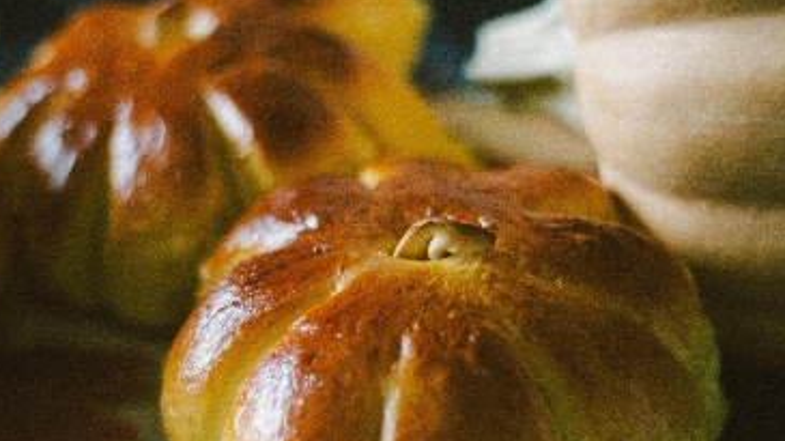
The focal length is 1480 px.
**Depth estimate for the spot at x=80, y=373, please. Measure in millimetres.**
About 318 mm.

**the depth at the glazed bread roll @ x=441, y=377? Measure in millimetres.**
About 253 mm.

**Tell me the distance from the camera to the spot at x=631, y=52. Measure in millimetres.**
About 307 mm.

**Are the camera and the spot at x=409, y=201 separated by more than 200 mm?**
Yep.

**What distance is the spot at x=764, y=39 from the camera at? Measure in millimetres.**
About 283 mm.

